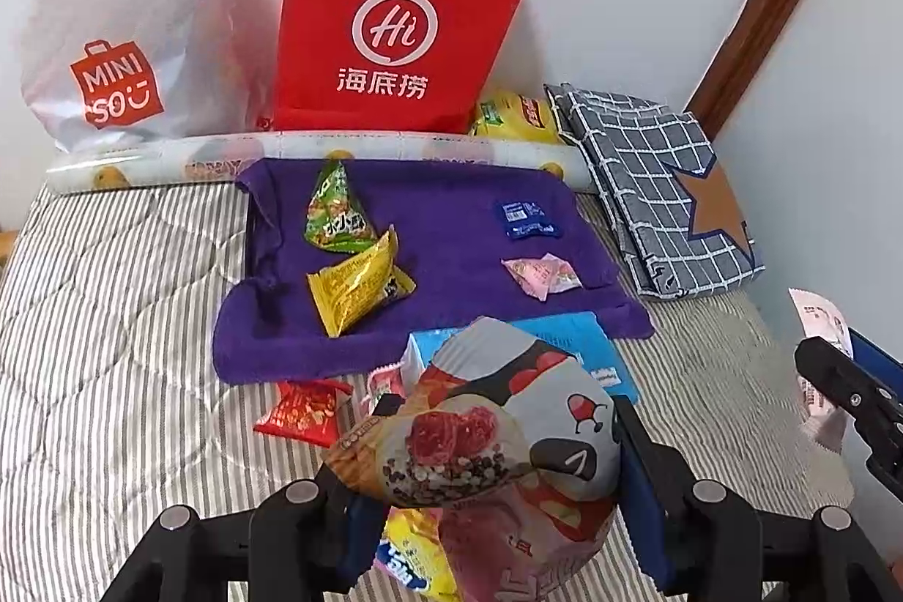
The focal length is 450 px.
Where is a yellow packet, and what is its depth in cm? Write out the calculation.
Pixel: (357, 287)
Edge pixels: (346, 259), (376, 309)
Size in pixels = √((376 − 346)² + (309 − 259)²) = 58 px
Actual size ≈ 4.4 cm
Depth = focal length × actual size ÷ size in pixels = 450 × 4.4 ÷ 58 = 34.1 cm
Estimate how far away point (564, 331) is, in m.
0.33
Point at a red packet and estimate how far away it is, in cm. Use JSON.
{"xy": [302, 411], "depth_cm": 25.2}
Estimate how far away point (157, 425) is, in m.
0.23
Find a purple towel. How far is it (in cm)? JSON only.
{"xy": [439, 234], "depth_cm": 43.1}
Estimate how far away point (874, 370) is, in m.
0.17
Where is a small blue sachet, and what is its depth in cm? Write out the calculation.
Pixel: (529, 220)
Edge pixels: (501, 222), (551, 218)
Size in pixels = √((551 − 501)² + (222 − 218)²) = 50 px
Actual size ≈ 5.4 cm
Depth = focal length × actual size ÷ size in pixels = 450 × 5.4 ÷ 50 = 48.6 cm
